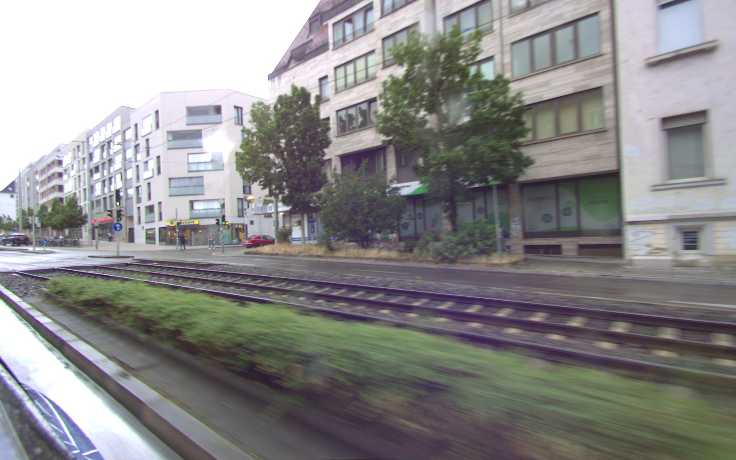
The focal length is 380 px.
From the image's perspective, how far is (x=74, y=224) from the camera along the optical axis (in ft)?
162

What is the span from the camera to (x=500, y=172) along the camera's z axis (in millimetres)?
16000

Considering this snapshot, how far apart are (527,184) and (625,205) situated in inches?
172

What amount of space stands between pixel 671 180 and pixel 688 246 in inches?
87.0

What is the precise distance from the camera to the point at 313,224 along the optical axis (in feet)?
101

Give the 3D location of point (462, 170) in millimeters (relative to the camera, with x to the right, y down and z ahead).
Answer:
(4041, -2271, 15457)

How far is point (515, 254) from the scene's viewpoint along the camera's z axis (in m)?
16.2

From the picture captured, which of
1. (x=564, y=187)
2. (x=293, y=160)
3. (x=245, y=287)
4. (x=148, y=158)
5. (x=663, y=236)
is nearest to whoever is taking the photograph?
(x=245, y=287)

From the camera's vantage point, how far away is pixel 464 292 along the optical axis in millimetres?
9355

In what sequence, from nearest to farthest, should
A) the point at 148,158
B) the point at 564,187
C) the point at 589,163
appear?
the point at 589,163, the point at 564,187, the point at 148,158

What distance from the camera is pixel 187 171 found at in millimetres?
47608

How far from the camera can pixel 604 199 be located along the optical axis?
17557mm

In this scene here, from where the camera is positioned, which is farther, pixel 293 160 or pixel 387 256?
pixel 293 160

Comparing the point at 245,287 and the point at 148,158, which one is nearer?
the point at 245,287

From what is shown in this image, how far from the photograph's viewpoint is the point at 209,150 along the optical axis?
156 ft

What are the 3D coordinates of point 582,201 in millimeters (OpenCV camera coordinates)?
(10458, -1253, 18166)

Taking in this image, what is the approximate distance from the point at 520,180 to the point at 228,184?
37.5 m

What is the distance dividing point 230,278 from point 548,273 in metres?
11.4

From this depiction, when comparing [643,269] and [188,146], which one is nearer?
[643,269]

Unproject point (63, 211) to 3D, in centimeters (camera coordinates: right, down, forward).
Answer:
(-3835, -221, 4902)

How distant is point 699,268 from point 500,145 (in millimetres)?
7500

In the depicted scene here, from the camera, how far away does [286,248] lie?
81.0 ft

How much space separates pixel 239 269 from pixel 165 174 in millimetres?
38089
